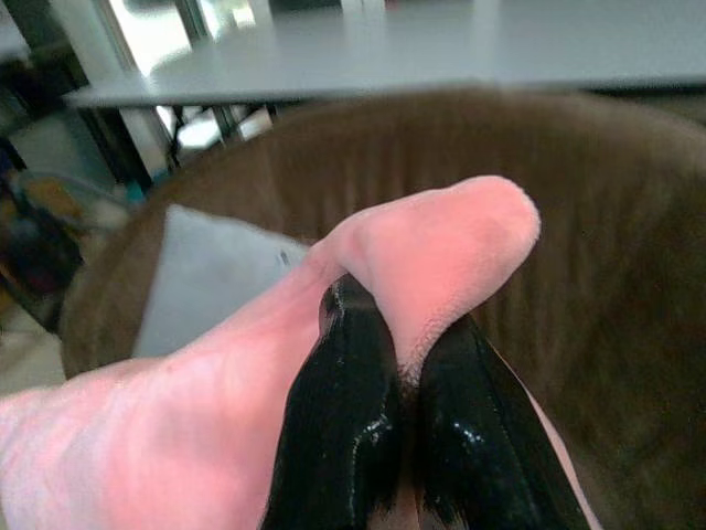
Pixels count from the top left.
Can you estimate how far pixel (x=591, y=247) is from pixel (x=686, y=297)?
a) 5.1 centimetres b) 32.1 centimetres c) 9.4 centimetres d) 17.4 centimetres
c)
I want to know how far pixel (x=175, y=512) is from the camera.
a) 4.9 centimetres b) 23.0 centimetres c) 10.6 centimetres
c)
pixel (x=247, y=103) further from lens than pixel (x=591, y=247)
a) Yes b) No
a)
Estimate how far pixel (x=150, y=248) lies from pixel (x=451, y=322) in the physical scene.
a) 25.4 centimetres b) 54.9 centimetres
b)
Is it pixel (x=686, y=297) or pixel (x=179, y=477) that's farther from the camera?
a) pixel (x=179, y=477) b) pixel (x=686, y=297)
b)
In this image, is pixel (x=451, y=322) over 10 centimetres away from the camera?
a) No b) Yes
a)
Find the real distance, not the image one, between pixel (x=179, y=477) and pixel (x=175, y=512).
0.8 centimetres.
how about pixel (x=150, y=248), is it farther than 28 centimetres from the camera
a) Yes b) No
a)
